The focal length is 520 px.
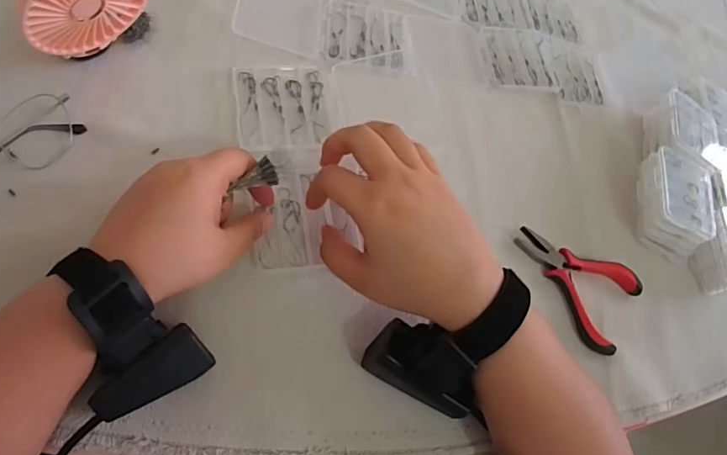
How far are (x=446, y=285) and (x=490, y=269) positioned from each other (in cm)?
2.9

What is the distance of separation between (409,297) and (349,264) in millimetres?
40

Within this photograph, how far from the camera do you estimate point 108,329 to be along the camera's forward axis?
222 mm

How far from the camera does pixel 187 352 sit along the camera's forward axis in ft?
0.843

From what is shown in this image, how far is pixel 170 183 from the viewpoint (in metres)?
0.249

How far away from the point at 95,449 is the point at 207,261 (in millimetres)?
132

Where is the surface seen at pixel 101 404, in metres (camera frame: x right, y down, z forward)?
(-0.132, 0.098, 0.235)

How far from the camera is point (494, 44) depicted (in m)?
0.440

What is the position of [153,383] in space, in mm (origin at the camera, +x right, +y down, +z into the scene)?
(-107, 86, 248)

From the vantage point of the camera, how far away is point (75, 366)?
221mm

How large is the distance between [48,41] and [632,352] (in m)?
0.481

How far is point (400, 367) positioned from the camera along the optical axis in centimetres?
28.2

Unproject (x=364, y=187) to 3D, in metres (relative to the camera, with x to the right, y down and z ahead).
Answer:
(0.001, -0.021, 0.275)

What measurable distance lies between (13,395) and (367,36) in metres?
0.359

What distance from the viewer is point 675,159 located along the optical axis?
0.401m

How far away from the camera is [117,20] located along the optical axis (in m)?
0.293

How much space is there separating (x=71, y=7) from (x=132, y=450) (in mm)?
266

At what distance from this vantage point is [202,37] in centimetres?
35.7
